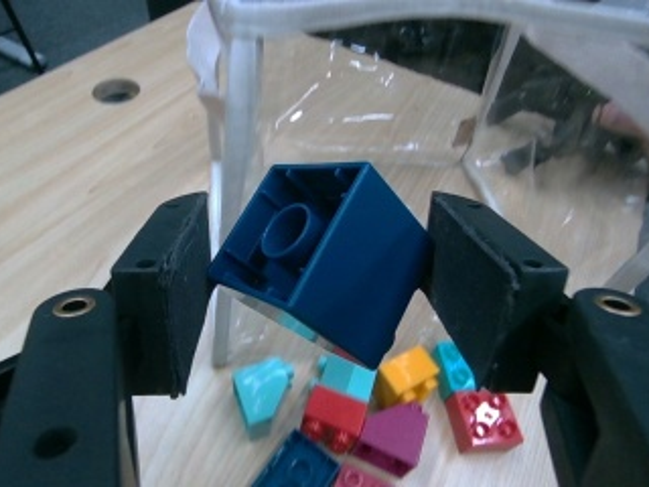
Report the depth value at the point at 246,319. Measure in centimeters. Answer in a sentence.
Along the camera's viewing axis, the point at 246,319 is 30.3 centimeters out.
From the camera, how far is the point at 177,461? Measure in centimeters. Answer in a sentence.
In camera coordinates, the point at 177,461 has a depth of 24.0 centimeters.
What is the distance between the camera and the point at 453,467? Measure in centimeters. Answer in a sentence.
The point at 453,467 sits 26.0 centimeters from the camera.
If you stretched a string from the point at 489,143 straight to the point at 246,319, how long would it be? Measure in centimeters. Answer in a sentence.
Between the point at 489,143 and the point at 246,319, the distance is 32.1 centimeters.
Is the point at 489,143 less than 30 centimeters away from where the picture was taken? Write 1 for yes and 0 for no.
0
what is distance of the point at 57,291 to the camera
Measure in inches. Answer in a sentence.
The camera is separated from the point at 57,291 by 11.7 inches.
